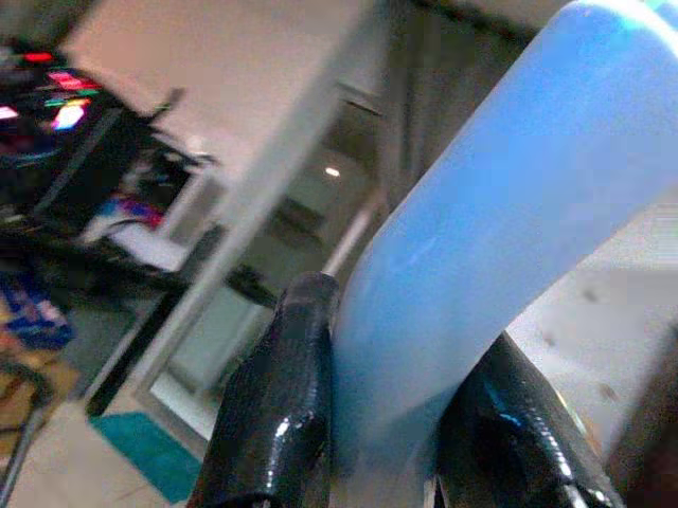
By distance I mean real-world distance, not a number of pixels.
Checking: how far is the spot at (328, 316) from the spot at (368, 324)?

Looks like 7mm.

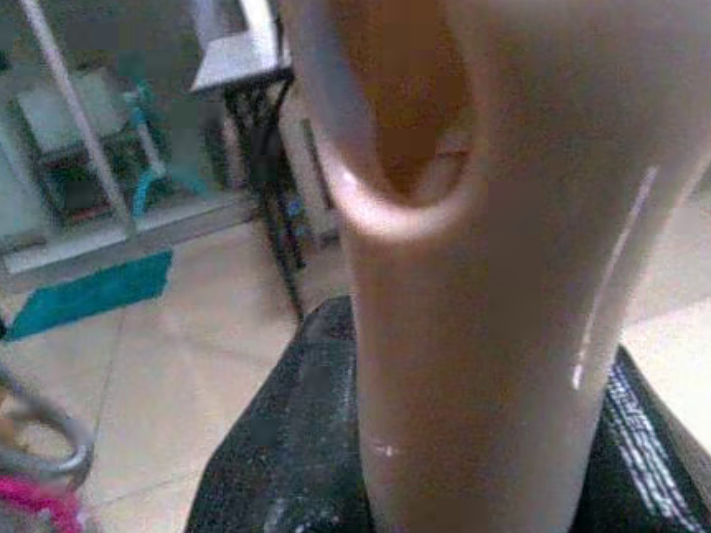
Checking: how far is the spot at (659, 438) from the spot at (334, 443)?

Looks like 29mm.

